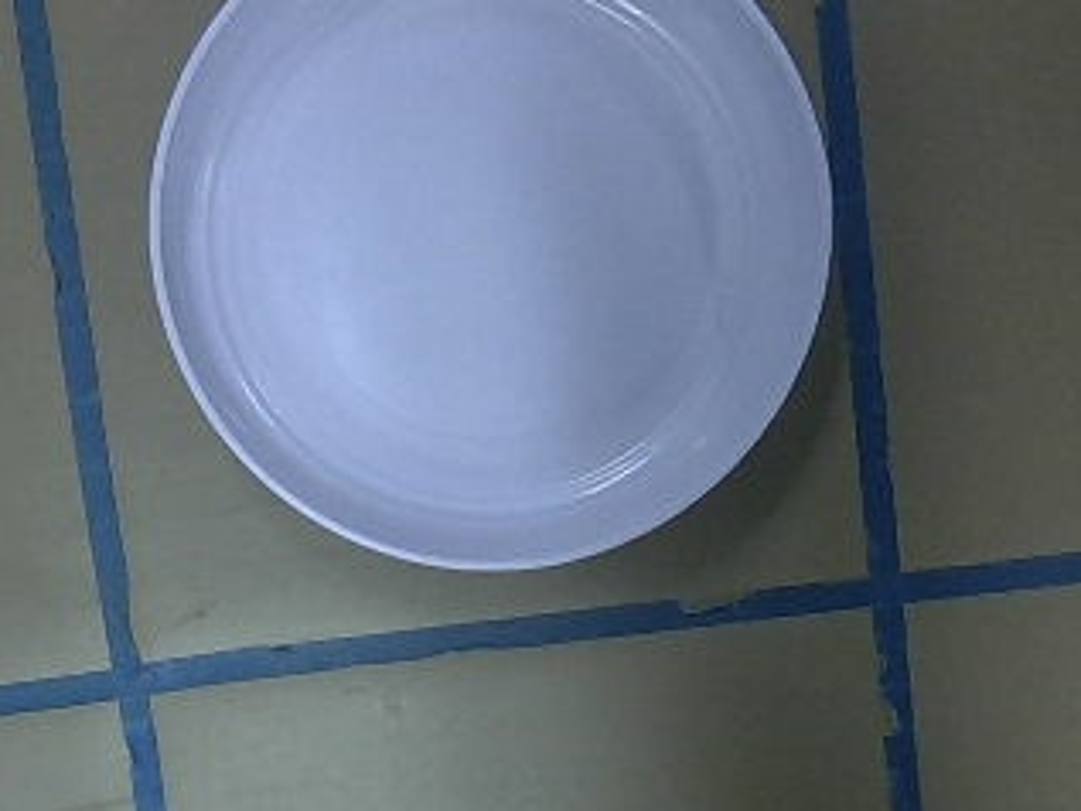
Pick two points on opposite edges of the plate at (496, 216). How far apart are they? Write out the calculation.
True size ~ 20.1 cm
Edges: (151, 223), (830, 223)
Size in pixels = 830 - 151 = 679 px
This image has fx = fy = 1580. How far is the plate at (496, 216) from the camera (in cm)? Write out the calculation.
Distance = focal length * true size / size in pixels = 1580 * 20.1 / 679 = 46.8 cm
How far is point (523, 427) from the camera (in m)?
0.491
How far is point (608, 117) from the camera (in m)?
0.480
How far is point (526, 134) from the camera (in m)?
0.482
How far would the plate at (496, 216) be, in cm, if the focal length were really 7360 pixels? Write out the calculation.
Distance = focal length * true size / size in pixels = 7360 * 20.1 / 679 = 217.9 cm
